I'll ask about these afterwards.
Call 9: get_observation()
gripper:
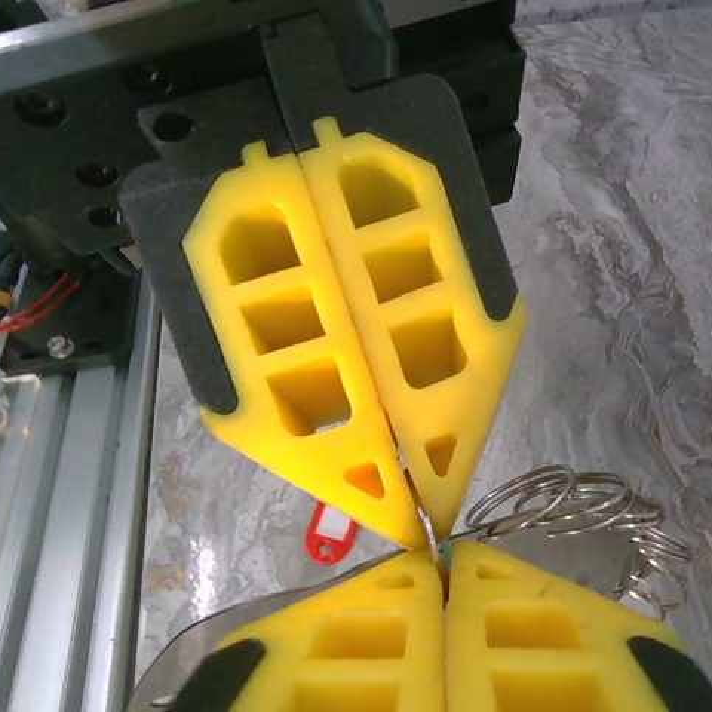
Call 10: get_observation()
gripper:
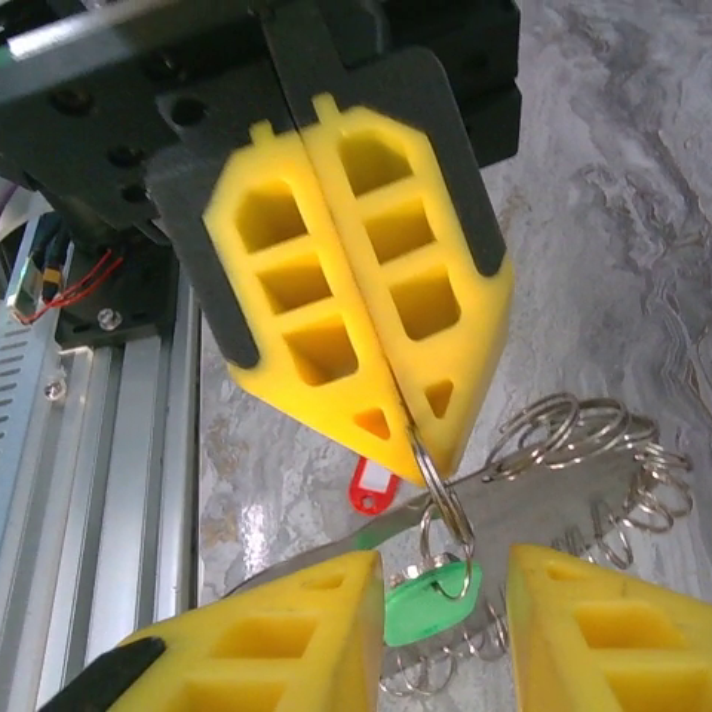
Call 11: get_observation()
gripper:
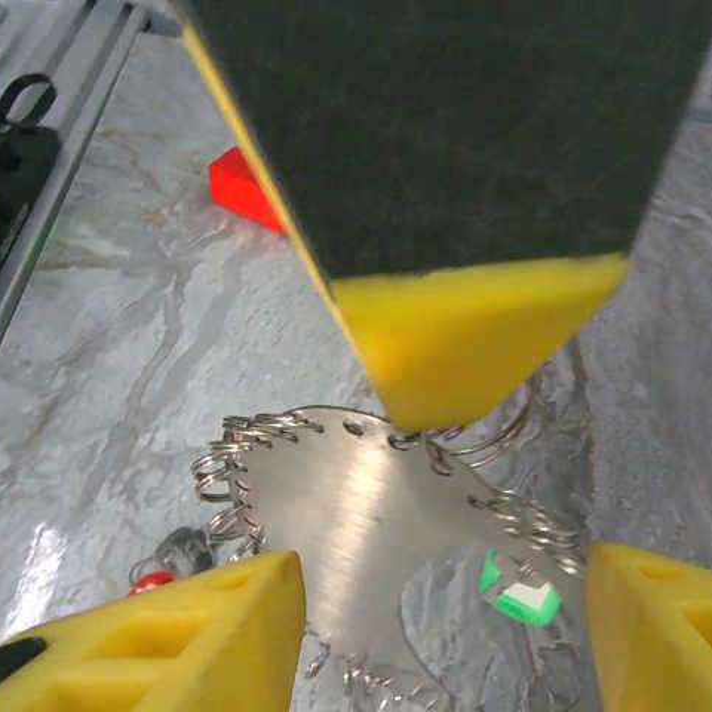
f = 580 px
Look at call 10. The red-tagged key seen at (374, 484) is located 192 mm from the end effector's fingertips.
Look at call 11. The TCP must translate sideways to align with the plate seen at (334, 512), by 26 mm left.
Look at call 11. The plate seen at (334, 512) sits 137 mm from the camera.
